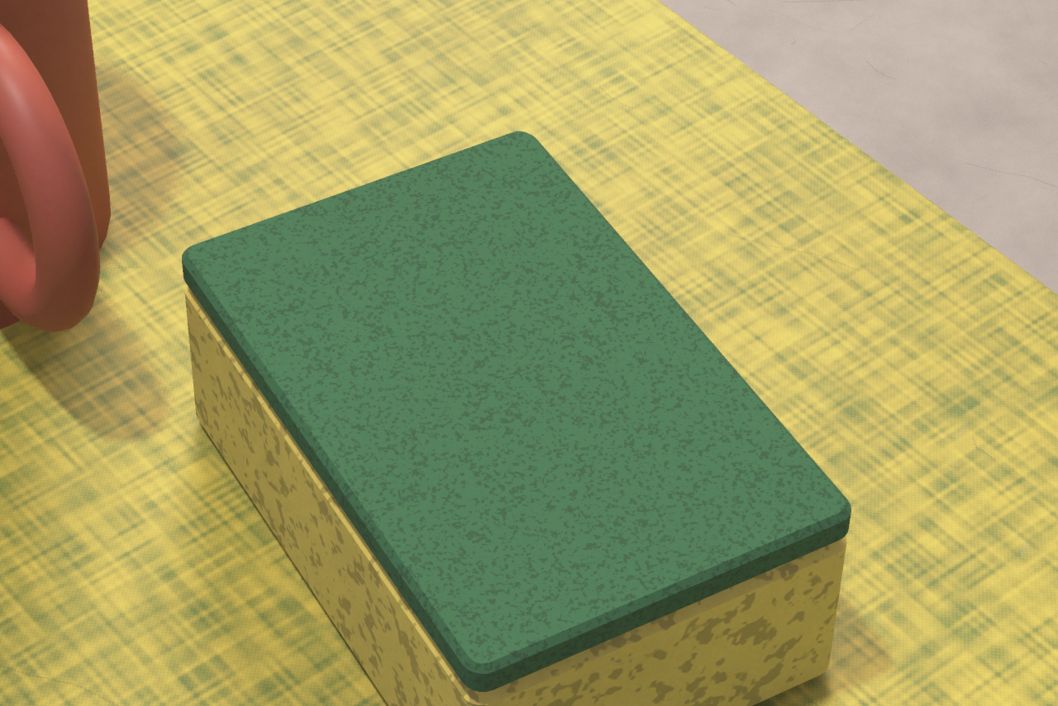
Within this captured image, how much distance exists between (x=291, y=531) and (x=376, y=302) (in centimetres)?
3.9

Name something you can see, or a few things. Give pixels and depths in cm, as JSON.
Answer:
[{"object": "sponge", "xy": [510, 447], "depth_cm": 42.1}]

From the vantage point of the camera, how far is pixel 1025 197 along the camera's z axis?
1.452m

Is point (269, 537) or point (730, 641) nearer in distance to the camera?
point (730, 641)

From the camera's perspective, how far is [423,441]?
421 millimetres

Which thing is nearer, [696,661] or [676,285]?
[696,661]

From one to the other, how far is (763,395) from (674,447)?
0.065 m

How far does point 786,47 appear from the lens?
1536 mm

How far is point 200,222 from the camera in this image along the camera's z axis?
1.677 ft

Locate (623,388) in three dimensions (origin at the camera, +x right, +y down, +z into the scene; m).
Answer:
(0.014, 0.005, 0.430)

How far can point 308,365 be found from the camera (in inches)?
17.00

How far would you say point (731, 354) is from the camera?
49.0 centimetres

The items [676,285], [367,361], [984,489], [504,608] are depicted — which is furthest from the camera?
[676,285]

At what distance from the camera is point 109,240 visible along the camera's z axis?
19.97 inches

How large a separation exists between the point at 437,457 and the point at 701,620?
1.80 inches

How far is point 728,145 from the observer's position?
1.735ft

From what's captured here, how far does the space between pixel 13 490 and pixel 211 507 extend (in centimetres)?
3.3

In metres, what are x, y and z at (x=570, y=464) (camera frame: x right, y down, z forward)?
(0.006, 0.016, 0.418)
